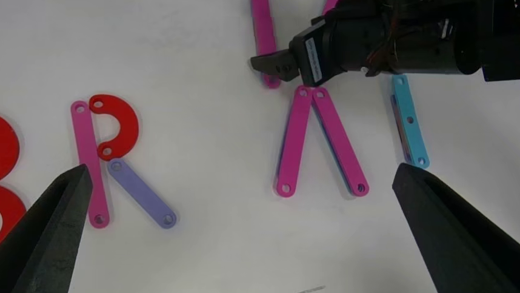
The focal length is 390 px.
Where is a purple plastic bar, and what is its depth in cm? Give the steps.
Location: (79, 109)
Opposite edges: (79, 100), (101, 228)
Size in the image = √((101 - 79)² + (228 - 100)²) = 130 px
Physical size ≈ 13.1 cm
Distance = focal length × physical size / size in the image = 390 × 13.1 / 130 = 39.3 cm
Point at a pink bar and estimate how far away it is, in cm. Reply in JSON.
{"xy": [345, 158], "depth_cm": 42.7}
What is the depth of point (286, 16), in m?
0.47
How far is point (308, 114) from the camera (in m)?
0.43
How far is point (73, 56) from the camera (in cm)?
40.6
